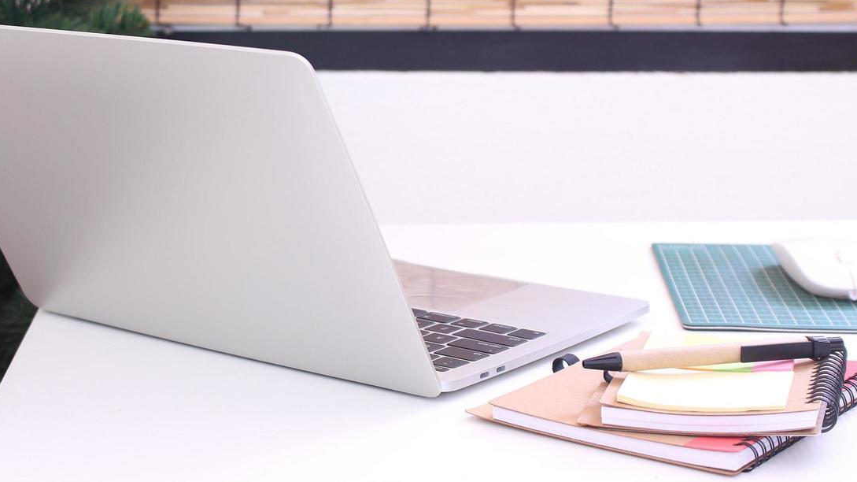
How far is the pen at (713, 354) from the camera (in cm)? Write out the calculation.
Edges: (581, 364), (844, 347)
Real span across the view: about 17.3 cm
Apparent span = sqrt((844 - 581)^2 + (364 - 347)^2) = 264 px
Focal length: about 1030 px
Depth = focal length * real span / apparent span = 1030 * 17.3 / 264 = 67.5 cm
